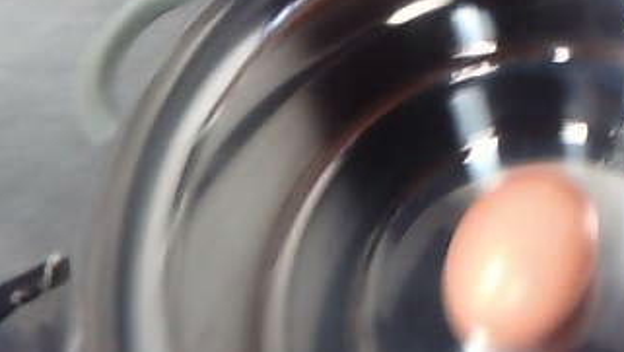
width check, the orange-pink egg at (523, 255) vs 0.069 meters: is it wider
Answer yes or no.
No
